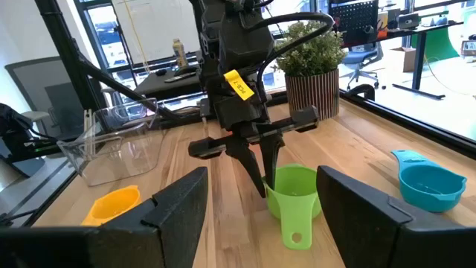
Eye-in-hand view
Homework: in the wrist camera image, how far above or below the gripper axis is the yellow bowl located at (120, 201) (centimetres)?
17.7cm down
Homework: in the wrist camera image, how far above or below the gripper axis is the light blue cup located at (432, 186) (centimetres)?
11.6cm down
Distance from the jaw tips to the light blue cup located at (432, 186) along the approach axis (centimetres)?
17.4cm
